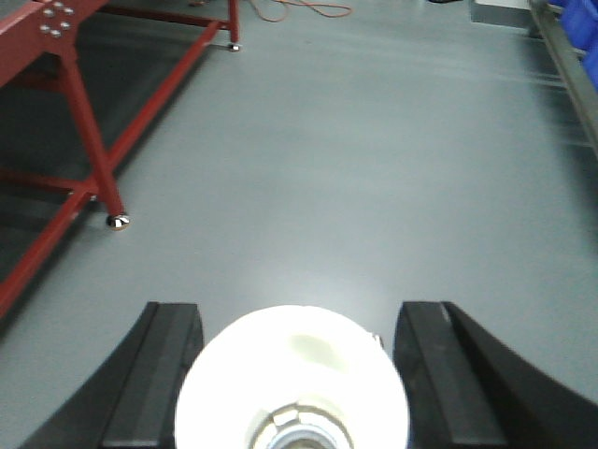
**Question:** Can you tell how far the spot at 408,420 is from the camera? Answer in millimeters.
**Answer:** Around 110 millimeters.

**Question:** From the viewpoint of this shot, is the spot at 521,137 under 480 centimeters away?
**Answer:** Yes.

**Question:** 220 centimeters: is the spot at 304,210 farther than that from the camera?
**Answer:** No.

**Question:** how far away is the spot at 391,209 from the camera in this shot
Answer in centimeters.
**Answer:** About 169.5 centimeters.

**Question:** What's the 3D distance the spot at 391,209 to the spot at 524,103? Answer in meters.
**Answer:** About 1.058 meters.

